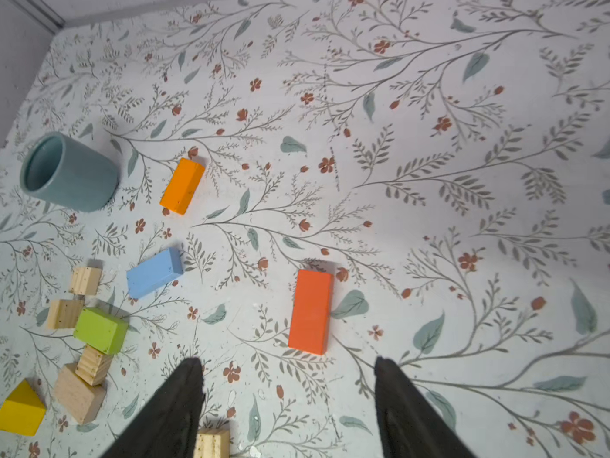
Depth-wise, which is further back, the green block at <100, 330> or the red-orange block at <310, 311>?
green block
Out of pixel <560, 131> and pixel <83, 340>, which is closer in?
pixel <560, 131>
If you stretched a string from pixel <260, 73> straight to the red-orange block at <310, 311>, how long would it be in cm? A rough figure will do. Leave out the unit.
27
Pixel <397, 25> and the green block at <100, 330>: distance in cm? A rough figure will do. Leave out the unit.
44
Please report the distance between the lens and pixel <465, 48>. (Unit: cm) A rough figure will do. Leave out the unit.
27
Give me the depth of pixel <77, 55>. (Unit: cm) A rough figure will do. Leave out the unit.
49
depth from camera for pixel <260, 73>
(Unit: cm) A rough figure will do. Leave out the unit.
34
